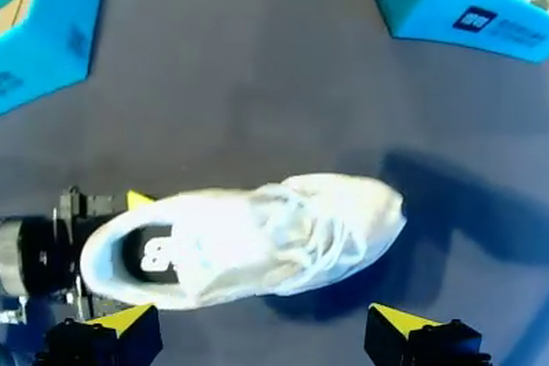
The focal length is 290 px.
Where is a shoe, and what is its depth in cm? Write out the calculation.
Location: (245, 244)
Opposite edges: (235, 190), (250, 296)
Apparent size = √((250 - 235)² + (296 - 190)²) = 107 px
Physical size ≈ 8.0 cm
Depth = focal length × physical size / apparent size = 290 × 8.0 / 107 = 21.7 cm
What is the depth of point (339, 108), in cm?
30.7
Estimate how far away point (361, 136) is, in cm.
30.6
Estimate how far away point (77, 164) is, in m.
0.301
